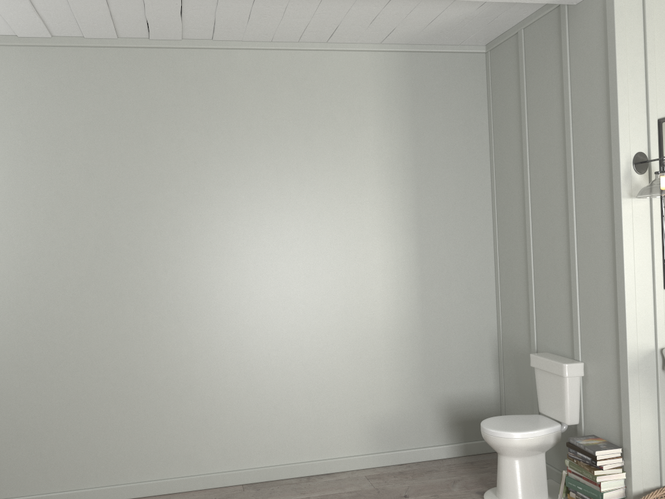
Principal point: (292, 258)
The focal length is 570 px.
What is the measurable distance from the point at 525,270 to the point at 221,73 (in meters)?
2.26

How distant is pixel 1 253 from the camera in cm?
335

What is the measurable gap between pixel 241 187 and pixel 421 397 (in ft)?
6.03

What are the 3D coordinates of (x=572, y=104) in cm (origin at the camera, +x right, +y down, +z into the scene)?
(151, -83, 309)

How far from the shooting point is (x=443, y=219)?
3.87m

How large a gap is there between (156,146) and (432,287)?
2012 mm

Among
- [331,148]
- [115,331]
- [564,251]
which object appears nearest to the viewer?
[564,251]

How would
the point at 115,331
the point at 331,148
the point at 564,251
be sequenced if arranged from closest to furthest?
the point at 564,251 → the point at 115,331 → the point at 331,148

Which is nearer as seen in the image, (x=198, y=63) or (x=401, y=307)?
(x=198, y=63)

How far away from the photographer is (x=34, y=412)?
11.1 ft

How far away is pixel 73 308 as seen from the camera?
11.2 feet

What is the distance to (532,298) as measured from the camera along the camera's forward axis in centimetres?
353

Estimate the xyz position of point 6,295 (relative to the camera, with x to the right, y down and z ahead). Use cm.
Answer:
(-167, 21, 335)

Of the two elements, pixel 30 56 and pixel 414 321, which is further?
pixel 414 321

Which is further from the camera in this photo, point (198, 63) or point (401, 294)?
point (401, 294)

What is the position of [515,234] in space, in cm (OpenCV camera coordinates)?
(143, -16, 369)

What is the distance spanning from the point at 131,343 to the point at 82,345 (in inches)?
11.1

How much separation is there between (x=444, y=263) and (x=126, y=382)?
2.19 m

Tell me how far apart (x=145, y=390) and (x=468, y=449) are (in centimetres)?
219

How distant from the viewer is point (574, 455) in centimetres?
295

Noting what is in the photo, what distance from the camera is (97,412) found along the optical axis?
3.46m

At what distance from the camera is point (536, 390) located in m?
3.54

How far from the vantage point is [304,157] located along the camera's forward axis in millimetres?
3679
